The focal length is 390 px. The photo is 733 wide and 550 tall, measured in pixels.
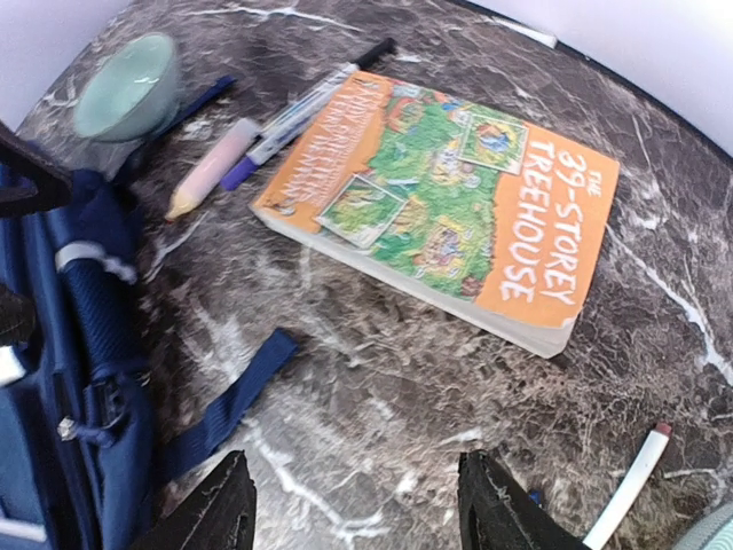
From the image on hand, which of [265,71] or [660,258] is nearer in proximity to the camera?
[660,258]

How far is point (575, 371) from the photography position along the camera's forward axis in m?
0.20

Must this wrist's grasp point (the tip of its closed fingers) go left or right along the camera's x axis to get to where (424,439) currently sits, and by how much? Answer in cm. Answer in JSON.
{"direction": "right", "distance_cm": 3.8}

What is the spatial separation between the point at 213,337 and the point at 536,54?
1.079ft

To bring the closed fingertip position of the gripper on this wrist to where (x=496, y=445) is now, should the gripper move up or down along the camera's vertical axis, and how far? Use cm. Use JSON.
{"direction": "down", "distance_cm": 4.2}

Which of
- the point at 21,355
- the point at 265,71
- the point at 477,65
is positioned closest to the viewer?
the point at 21,355

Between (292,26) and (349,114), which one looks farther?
(292,26)

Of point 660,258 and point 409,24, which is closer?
point 660,258

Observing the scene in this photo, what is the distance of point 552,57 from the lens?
0.26 meters

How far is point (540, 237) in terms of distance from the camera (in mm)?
195

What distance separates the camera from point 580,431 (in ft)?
0.61

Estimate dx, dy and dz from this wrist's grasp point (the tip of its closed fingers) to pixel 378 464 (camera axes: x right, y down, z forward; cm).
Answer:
(1.2, 5.5, 11.2)

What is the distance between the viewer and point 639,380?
184mm

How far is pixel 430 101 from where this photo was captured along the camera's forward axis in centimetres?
24.1

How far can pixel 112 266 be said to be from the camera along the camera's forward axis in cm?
23.4

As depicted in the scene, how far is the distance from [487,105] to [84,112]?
0.36 m

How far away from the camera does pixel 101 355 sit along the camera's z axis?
0.675 feet

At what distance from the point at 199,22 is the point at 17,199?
373 millimetres

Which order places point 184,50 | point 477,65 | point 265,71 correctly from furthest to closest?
point 184,50 > point 265,71 > point 477,65

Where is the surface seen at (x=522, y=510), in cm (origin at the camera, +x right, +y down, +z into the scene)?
(3.3, 4.7, 6.4)

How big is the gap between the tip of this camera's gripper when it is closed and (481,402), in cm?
13.2

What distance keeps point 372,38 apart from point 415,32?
3.7 cm

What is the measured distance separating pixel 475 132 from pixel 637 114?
144 mm

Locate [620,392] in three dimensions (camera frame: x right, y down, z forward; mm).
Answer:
(153, 68, 185)

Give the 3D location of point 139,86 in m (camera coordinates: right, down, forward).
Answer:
(-0.213, -0.186, 0.315)

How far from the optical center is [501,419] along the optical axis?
0.651 ft

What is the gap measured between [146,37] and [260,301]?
0.923 ft
